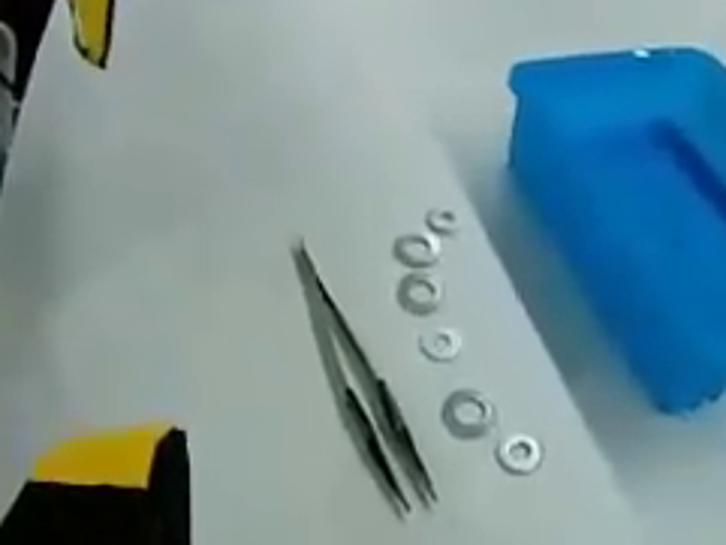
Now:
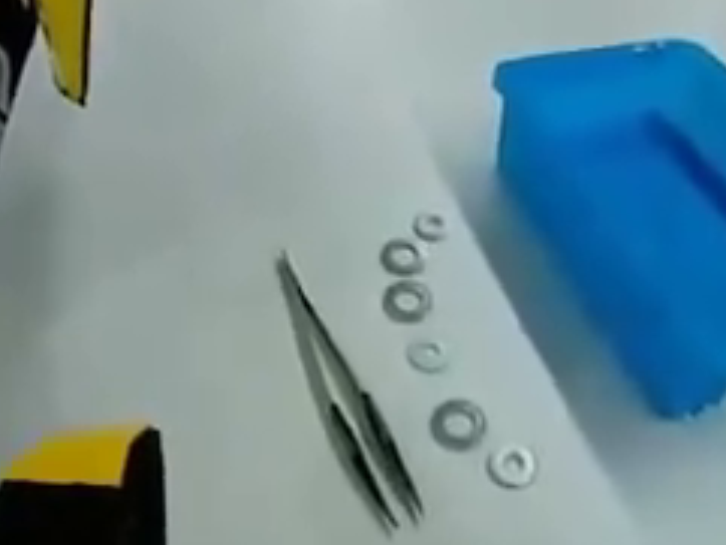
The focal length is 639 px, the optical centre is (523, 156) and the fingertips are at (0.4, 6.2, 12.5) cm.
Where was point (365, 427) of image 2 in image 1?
[379, 413]
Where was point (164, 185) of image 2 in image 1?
[181, 168]
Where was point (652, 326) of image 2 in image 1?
[654, 325]
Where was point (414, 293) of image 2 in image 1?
[426, 285]
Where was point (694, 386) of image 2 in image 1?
[693, 383]
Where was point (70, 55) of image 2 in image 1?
[94, 18]
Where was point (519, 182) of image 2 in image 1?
[530, 180]
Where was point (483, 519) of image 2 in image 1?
[491, 505]
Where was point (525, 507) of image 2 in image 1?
[531, 494]
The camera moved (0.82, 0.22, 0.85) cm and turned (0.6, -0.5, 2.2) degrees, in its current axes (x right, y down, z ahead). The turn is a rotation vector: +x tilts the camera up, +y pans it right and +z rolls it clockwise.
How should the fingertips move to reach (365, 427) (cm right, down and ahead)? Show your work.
Match in image 1: (379, 413)
Lens distortion: too large to triangulate
Estimated depth ~ 19.8 cm
Right of the camera ~ -5.3 cm
Down from the camera ~ 9.2 cm
From the fingertips = (right, down, depth) - fingertips = (-5.3, 9.2, 19.8) - (0.4, 6.2, 12.5) = (-5.7, 3.0, 7.3) cm
Would closing now pinch that exact spot? no
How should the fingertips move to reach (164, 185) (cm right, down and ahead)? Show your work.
Match in image 1: (181, 168)
Lens distortion: too large to triangulate
Estimated depth ~ 26.6 cm
Right of the camera ~ -16.9 cm
Down from the camera ~ 1.3 cm
From the fingertips = (right, down, depth) - fingertips = (-16.9, 1.3, 26.6) - (0.4, 6.2, 12.5) = (-17.3, -4.9, 14.1) cm
Would closing now pinch that exact spot? no
